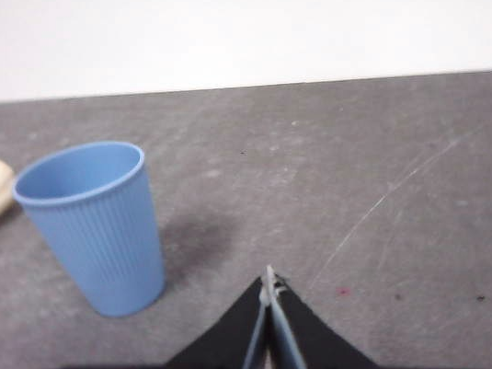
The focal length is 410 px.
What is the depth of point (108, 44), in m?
0.720
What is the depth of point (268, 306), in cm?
11.1
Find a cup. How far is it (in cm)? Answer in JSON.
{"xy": [93, 223], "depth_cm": 24.6}
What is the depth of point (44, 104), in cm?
77.4
